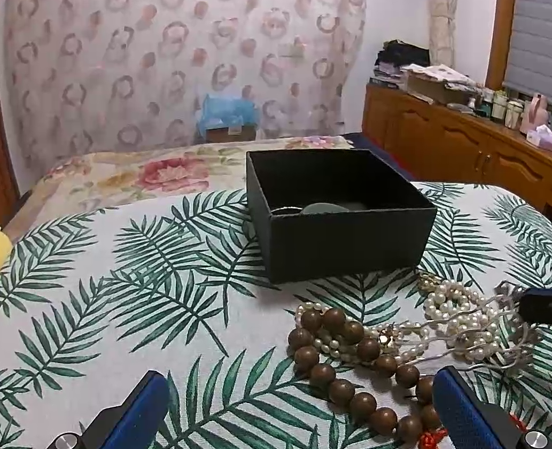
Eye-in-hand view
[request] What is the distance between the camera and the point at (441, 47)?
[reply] Approx. 1.754 m.
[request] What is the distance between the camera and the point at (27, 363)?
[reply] Approx. 0.159 m.
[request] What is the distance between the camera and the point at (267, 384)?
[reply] Approx. 0.163 m.
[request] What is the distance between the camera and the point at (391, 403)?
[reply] Approx. 0.150 m.
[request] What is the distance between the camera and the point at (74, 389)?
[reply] Approx. 0.150 m.
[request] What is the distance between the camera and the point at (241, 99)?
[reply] Approx. 2.015 m.
